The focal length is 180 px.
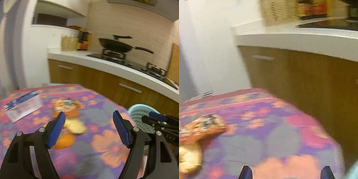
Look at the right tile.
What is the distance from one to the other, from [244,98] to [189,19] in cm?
51.4

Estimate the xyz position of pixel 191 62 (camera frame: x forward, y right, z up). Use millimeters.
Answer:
(731, -335, 129)

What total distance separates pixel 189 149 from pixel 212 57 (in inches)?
23.10

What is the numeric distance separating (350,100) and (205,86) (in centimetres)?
62.6

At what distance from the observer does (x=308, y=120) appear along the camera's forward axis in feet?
1.047

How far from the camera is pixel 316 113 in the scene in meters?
0.548

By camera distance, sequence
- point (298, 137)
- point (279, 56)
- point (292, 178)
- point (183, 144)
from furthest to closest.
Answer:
point (279, 56) → point (183, 144) → point (298, 137) → point (292, 178)

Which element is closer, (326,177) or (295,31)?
(326,177)

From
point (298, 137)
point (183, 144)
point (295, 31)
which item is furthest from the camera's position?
point (295, 31)

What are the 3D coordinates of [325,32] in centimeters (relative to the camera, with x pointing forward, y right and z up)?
(40.1, 13.0, 14.1)

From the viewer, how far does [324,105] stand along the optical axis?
499mm

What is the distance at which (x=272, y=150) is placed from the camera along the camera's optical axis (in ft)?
0.782

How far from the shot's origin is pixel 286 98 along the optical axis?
670 millimetres

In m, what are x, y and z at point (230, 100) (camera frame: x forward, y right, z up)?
(0.421, -0.091, -0.025)

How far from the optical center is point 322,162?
0.203 metres

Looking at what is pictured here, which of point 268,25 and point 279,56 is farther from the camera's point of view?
point 268,25

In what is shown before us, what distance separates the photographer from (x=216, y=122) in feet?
1.012

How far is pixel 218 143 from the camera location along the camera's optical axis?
0.943ft

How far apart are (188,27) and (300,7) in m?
0.542

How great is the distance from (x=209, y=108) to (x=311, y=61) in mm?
289

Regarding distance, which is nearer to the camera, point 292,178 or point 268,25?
point 292,178

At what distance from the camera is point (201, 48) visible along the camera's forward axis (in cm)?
74.6

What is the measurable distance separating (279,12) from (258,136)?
702 millimetres
